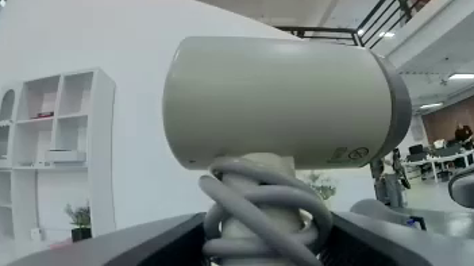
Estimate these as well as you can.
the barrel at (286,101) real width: 0.062 meters
